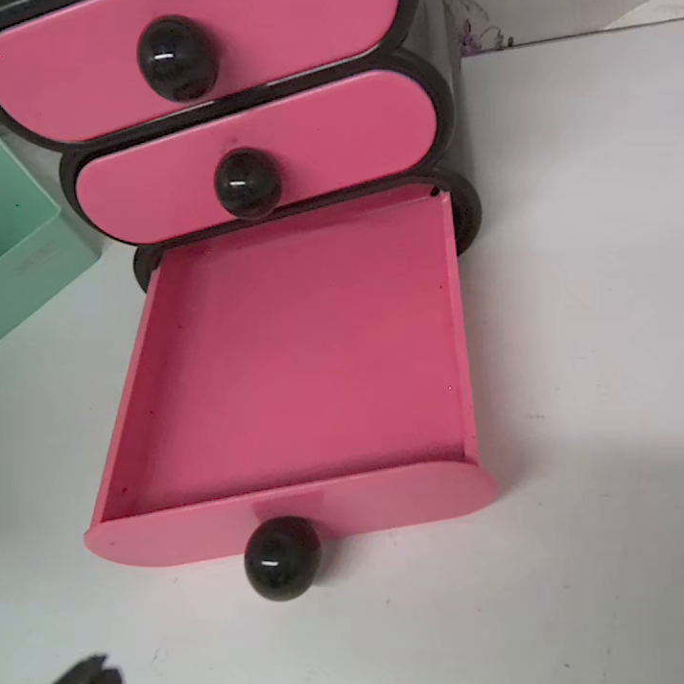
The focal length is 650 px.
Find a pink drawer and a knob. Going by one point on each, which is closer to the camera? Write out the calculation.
Pink drawer: pixel (351, 130), depth: about 29.7 cm
Knob: pixel (178, 62), depth: about 25.0 cm
Depths: 25.0 < 29.7
Answer: knob
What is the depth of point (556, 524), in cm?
26.3
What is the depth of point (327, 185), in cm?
31.8
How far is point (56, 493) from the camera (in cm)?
35.1
